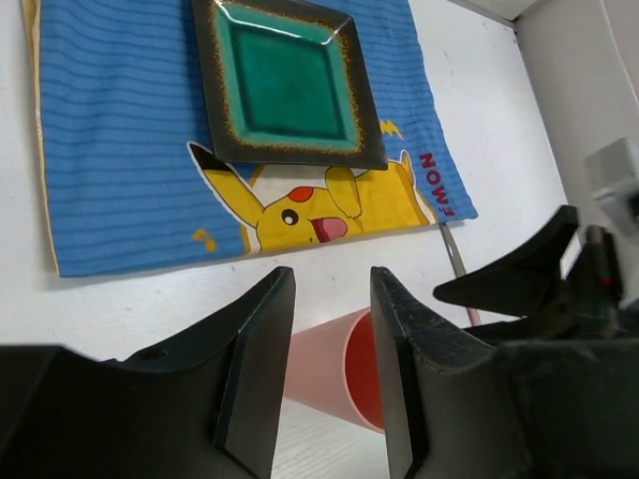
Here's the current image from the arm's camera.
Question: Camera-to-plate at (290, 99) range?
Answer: 44.7 centimeters or so.

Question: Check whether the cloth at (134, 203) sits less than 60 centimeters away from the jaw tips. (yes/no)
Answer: yes

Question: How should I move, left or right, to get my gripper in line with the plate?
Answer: The answer is left.

